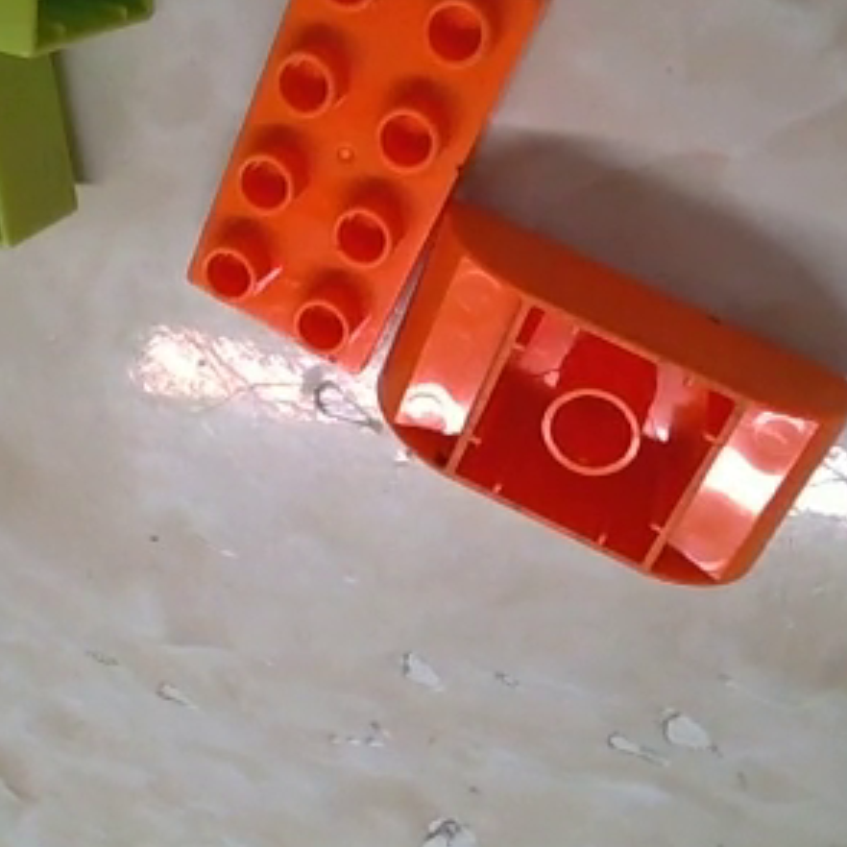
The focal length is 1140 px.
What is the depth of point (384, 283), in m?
0.166
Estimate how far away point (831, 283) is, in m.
0.157
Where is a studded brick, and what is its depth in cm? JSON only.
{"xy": [364, 122], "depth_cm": 15.8}
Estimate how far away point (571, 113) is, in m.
0.159
